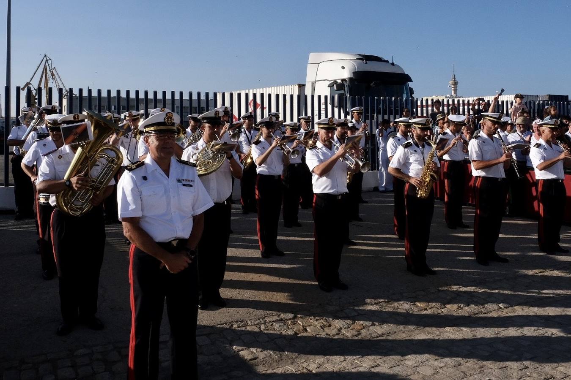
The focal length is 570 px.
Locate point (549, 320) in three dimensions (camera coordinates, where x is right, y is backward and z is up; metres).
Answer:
(2.81, -6.10, -1.39)

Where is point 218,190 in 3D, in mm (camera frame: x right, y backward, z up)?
(-759, -6480, -7)

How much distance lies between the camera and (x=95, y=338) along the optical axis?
5.39 m

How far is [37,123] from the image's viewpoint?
9.80 meters

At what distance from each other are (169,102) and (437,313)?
10030 millimetres

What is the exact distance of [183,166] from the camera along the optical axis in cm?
430

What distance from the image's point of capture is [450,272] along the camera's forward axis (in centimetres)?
793

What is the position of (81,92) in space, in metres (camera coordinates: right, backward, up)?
(-4.56, -12.83, 2.19)

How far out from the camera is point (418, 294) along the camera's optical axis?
273 inches

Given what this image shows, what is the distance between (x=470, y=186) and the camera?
1313 centimetres

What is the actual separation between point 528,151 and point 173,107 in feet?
26.7

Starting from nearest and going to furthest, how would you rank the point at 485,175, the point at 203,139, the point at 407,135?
1. the point at 203,139
2. the point at 485,175
3. the point at 407,135

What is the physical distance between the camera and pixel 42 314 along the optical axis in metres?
6.05

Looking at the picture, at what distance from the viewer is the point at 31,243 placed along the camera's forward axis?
9258 mm

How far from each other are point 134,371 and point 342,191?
3698 mm

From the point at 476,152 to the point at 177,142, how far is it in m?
4.28

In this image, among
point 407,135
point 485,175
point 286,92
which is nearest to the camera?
point 485,175

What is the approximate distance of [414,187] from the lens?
25.4ft

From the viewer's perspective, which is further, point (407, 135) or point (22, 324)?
point (407, 135)

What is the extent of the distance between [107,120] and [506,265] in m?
6.00

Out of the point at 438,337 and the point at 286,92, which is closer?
the point at 438,337

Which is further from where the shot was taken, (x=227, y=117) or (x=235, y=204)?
(x=235, y=204)

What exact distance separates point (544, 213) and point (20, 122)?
10.1 m
